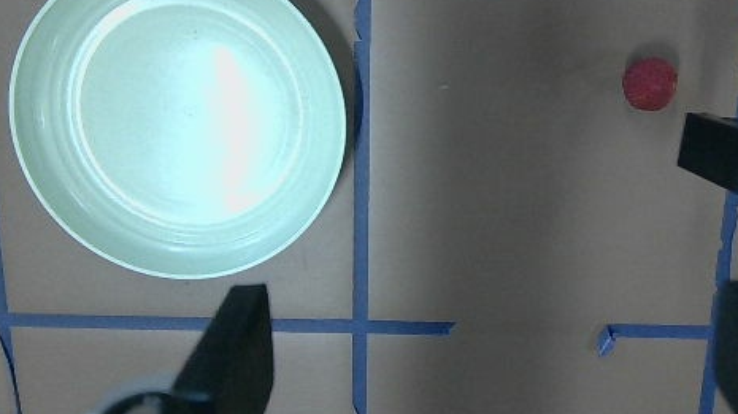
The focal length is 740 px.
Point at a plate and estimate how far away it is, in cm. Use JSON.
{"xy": [176, 100], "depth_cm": 45.0}
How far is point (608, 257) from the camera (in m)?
0.482
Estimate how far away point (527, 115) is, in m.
0.458
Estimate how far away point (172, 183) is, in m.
0.460
